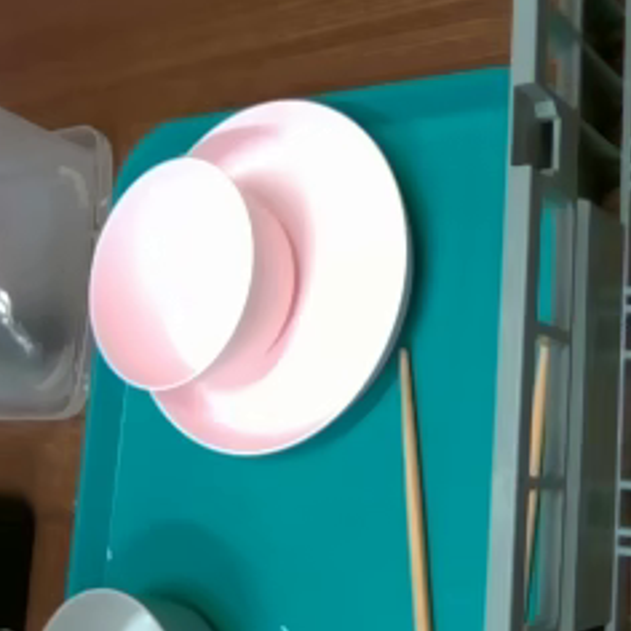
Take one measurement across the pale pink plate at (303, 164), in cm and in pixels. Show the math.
Actual size ~ 18.0 cm
Edge pixels: (266, 453), (316, 104)
Size in pixels = sqrt((316 - 266)**2 + (453 - 104)**2) = 353 px
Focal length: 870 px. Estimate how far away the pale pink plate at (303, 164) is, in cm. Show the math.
Depth = focal length * actual size / size in pixels = 870 * 18.0 / 353 = 44.4 cm
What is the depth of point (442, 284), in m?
0.414
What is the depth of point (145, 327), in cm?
47.0
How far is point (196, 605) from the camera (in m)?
0.469
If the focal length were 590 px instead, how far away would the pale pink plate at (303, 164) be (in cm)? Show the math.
Depth = focal length * actual size / size in pixels = 590 * 18.0 / 353 = 30.1 cm
